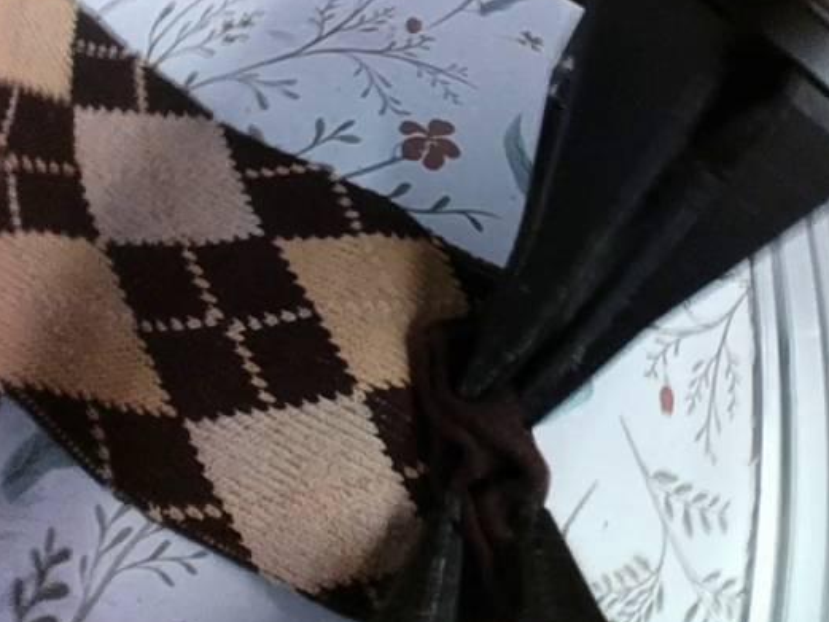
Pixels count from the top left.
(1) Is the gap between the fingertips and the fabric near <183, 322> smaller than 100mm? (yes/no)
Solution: yes
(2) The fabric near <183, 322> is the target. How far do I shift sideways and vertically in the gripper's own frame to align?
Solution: 56mm left; 38mm up
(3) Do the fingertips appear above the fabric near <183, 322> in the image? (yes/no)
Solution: no
